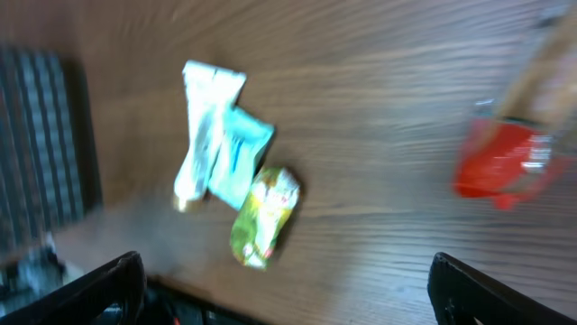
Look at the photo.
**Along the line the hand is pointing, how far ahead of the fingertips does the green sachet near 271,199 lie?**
0.219 m

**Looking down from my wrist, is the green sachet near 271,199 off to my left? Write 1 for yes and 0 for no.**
1

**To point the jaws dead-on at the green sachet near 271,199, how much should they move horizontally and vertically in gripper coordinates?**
left 0.018 m / down 0.111 m

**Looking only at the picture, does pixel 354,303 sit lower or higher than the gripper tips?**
lower

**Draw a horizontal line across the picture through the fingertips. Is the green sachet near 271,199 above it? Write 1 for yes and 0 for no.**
1

